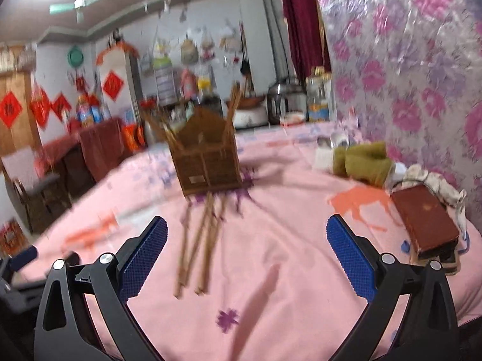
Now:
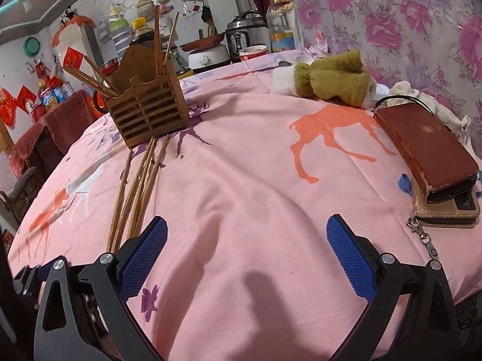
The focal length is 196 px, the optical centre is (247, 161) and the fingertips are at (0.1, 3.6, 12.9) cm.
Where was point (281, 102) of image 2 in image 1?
[321, 179]
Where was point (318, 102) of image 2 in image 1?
[349, 182]
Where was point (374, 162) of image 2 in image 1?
[386, 232]
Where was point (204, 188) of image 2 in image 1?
[265, 243]
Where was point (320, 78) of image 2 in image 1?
[353, 163]
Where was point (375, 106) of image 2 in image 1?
[392, 187]
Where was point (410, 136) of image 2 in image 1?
[413, 213]
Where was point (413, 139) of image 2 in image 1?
[415, 215]
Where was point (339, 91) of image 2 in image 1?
[367, 174]
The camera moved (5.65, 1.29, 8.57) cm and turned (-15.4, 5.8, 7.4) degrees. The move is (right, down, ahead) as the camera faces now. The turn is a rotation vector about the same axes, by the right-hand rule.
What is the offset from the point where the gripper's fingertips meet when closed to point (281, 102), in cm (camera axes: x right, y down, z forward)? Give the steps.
In image 1: (321, 179)
Lens distortion: too large to triangulate
Estimated depth ~ 32.5 cm
Right of the camera ~ 6.0 cm
Down from the camera ~ -10.4 cm
Offset = (right, down, depth) - fingertips = (6.0, -10.4, 32.5) - (0.1, 3.6, 12.9) = (5.9, -14.0, 19.6) cm
Between the fingers? no
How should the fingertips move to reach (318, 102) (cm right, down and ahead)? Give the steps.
In image 1: (349, 182)
Lens distortion: too large to triangulate
Estimated depth ~ 29.2 cm
Right of the camera ~ 11.5 cm
Down from the camera ~ -9.6 cm
Offset = (right, down, depth) - fingertips = (11.5, -9.6, 29.2) - (0.1, 3.6, 12.9) = (11.4, -13.2, 16.3) cm
Between the fingers? no
